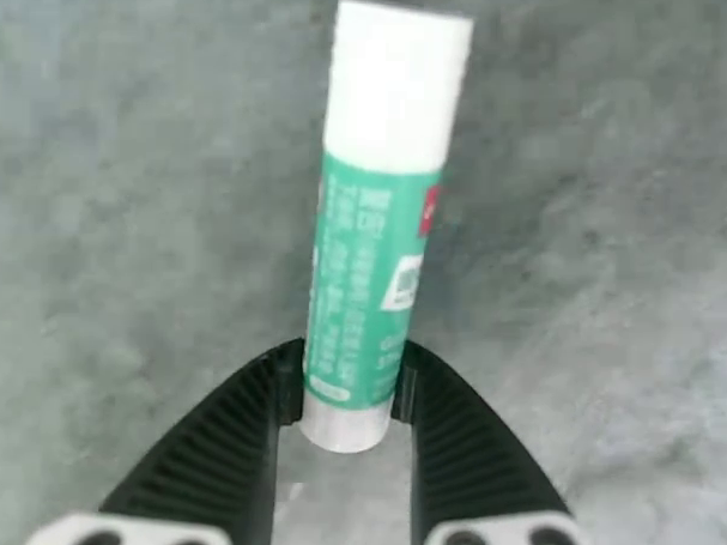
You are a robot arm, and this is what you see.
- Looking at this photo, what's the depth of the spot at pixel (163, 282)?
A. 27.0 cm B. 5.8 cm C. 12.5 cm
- C
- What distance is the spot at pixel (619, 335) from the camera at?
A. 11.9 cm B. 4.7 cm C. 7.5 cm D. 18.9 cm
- A
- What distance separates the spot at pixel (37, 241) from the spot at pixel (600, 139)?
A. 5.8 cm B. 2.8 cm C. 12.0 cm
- C
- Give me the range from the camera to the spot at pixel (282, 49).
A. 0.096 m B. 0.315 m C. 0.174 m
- A
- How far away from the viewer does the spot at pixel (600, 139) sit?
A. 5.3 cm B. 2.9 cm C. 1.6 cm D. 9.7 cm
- D
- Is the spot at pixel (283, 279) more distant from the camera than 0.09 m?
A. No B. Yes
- B
